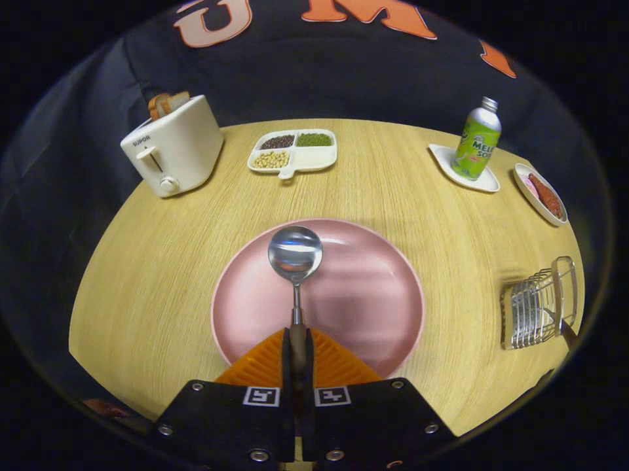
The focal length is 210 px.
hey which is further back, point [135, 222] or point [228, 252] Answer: point [135, 222]
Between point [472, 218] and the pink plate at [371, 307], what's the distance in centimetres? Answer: roughly 22.2 centimetres
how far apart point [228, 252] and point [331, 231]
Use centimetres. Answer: roughly 13.1 centimetres
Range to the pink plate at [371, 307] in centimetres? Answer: roughly 19.3 centimetres
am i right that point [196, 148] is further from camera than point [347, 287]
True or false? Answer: true
